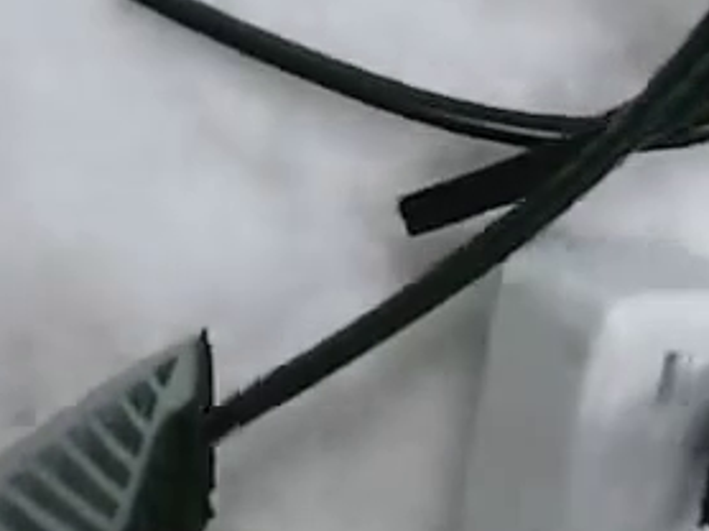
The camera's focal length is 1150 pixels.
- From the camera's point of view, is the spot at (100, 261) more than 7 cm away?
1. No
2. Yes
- 2
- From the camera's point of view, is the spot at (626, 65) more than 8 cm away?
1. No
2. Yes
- 2
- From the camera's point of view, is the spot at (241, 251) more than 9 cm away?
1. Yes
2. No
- 1
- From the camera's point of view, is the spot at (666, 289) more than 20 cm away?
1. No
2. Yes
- 1
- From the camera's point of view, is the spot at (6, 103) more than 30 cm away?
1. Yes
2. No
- 2
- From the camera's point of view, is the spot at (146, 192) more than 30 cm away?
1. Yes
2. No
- 2
